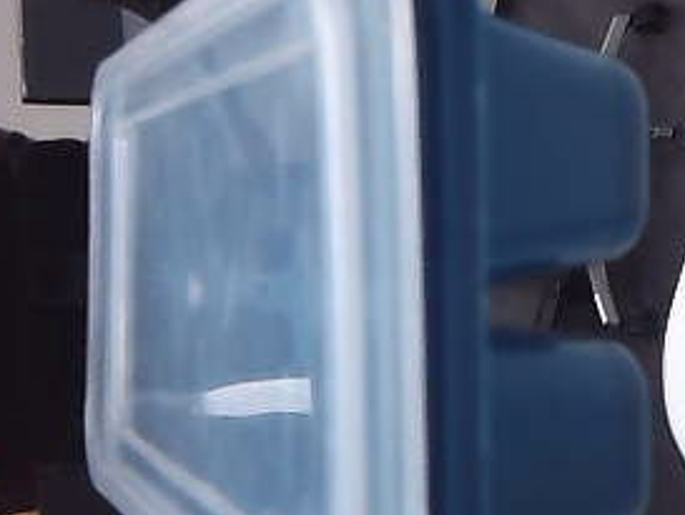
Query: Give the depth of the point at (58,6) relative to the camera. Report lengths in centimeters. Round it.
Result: 22 centimeters
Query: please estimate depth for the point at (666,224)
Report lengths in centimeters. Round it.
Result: 179 centimeters
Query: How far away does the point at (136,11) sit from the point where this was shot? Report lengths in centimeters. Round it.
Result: 22 centimeters
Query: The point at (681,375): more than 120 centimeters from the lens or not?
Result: no
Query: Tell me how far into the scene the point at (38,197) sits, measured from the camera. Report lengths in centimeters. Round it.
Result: 25 centimeters
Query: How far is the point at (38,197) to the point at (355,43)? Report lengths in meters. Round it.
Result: 0.17 meters
